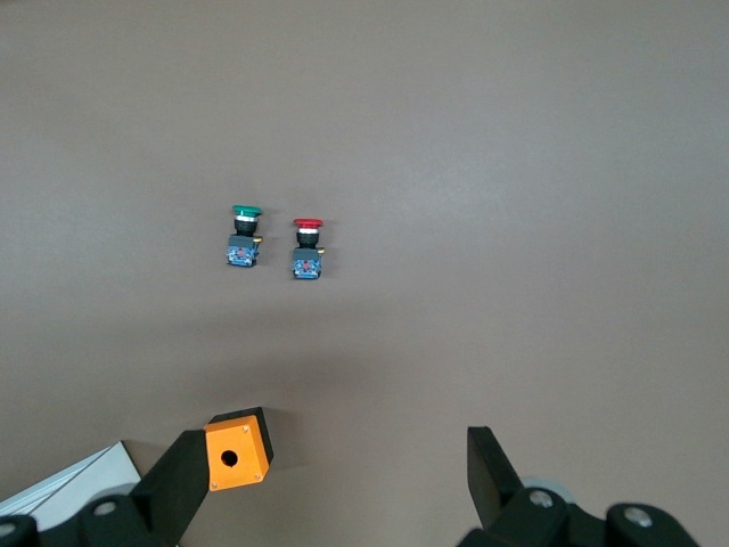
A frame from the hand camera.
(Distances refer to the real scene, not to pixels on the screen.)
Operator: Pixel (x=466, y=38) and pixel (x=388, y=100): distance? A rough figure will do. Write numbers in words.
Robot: thirteen centimetres
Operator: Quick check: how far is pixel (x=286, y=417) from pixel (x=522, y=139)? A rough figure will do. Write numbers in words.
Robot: forty-nine centimetres
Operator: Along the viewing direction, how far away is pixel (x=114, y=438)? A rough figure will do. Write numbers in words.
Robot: sixty-three centimetres
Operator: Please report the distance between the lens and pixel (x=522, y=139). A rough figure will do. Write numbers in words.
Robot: fifty-seven centimetres
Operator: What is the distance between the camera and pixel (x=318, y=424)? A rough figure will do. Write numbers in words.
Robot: sixty-two centimetres
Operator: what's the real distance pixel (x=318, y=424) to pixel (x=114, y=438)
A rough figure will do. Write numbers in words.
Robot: twenty-nine centimetres
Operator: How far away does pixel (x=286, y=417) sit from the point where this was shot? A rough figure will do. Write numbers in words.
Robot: sixty-two centimetres
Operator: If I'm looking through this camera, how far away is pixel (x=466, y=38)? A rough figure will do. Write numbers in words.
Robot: fifty-six centimetres
